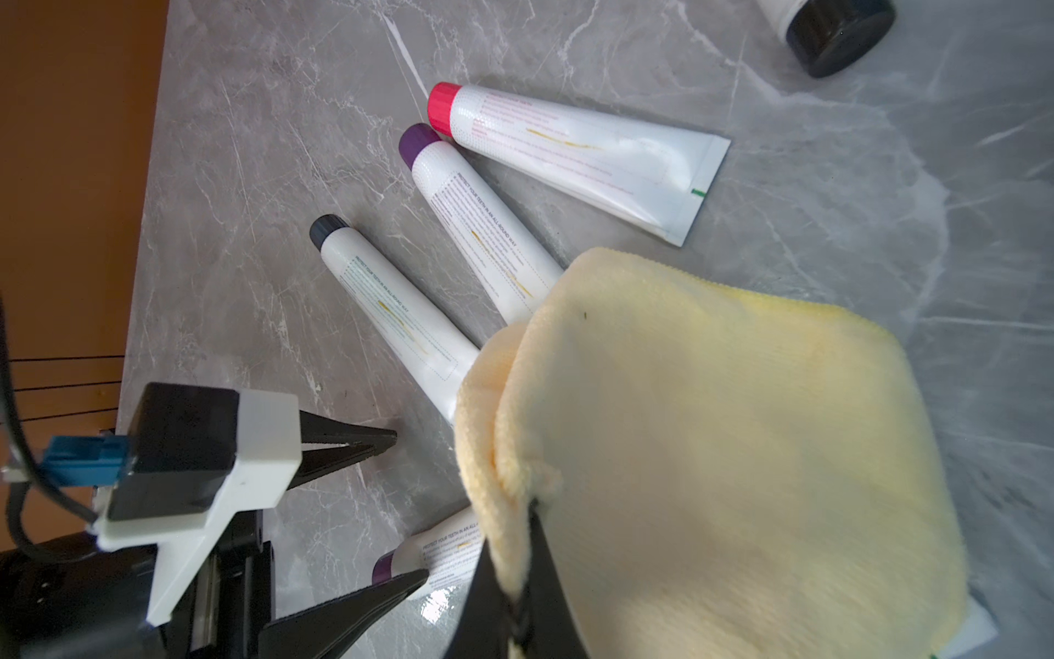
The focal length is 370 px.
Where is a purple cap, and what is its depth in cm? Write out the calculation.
Position in the image: (419, 135)
Edge pixels: (401, 156), (431, 127)
Apparent span = sqrt((431 - 401)^2 + (156 - 127)^2) = 42 px
True span ≈ 2.5 cm
Depth = focal length * true span / apparent span = 370 * 2.5 / 42 = 22.0 cm
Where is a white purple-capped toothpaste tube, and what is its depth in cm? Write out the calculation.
Position in the image: (517, 271)
Edge pixels: (450, 235), (501, 201)
Apparent span = sqrt((501 - 450)^2 + (235 - 201)^2) = 61 px
True span ≈ 3.6 cm
Depth = focal length * true span / apparent span = 370 * 3.6 / 61 = 21.8 cm
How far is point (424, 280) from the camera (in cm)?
25.7
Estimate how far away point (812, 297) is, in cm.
15.7
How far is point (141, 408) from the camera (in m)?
0.12
